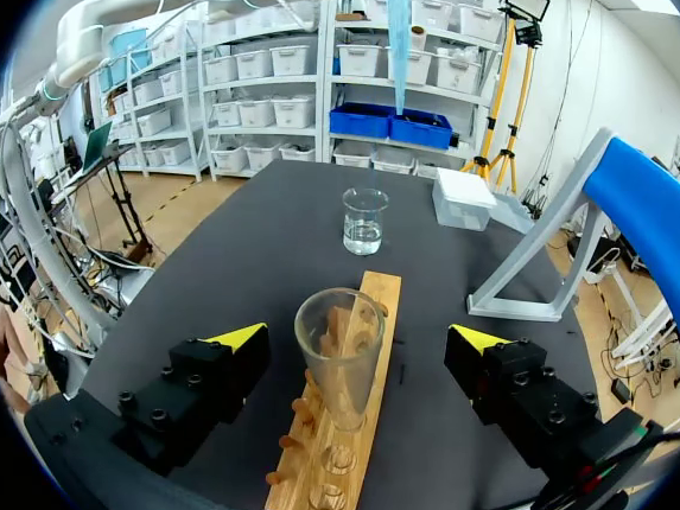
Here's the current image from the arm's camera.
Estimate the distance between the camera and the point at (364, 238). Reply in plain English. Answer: 0.358 m, roughly.
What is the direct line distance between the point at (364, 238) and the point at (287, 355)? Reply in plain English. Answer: approx 0.192 m
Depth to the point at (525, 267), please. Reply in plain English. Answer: The depth is 0.352 m.
